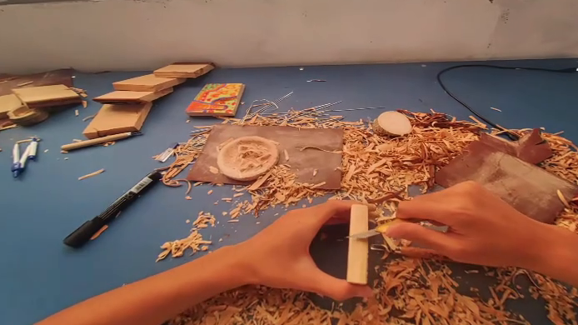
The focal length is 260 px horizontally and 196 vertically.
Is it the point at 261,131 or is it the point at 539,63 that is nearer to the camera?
the point at 261,131

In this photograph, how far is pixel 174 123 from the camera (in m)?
0.504

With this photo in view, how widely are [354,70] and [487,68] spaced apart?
0.287 meters

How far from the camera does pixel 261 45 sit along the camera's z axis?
565mm

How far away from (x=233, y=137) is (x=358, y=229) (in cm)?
27.5

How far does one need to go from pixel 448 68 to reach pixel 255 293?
0.624 metres

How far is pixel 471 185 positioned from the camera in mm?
256

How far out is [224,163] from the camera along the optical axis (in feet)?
1.341

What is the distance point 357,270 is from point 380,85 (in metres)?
0.430

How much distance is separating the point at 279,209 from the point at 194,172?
0.151 m

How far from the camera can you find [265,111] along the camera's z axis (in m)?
0.481

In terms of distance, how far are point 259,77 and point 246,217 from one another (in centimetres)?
39.4

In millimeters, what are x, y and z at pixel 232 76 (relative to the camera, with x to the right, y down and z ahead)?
(-130, -263, 582)

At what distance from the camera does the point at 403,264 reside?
31.2 cm

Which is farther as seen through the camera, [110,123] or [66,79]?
[66,79]

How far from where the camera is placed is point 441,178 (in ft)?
1.172

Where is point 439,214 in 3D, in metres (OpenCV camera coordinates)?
(0.129, 0.058, 0.230)

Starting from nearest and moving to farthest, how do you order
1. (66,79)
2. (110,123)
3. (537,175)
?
(537,175) < (110,123) < (66,79)

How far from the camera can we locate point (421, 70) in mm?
509

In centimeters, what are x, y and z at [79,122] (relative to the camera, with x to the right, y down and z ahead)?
(-40.6, -10.6, 53.5)

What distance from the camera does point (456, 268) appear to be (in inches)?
11.92

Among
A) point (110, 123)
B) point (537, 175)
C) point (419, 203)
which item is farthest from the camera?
point (110, 123)
